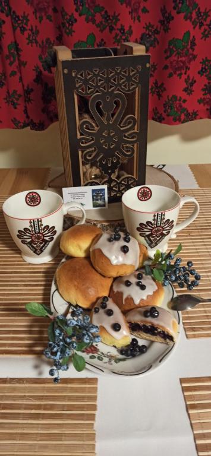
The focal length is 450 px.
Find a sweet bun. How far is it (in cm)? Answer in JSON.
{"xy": [117, 255], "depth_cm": 74.6}
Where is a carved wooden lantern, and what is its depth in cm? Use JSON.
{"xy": [103, 115], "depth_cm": 90.0}
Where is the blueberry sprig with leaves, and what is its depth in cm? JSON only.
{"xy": [66, 337], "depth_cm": 63.0}
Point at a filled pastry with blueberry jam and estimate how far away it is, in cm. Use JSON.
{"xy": [153, 324], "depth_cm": 66.3}
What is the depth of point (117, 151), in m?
0.934
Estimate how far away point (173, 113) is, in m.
1.144
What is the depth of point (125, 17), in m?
1.027
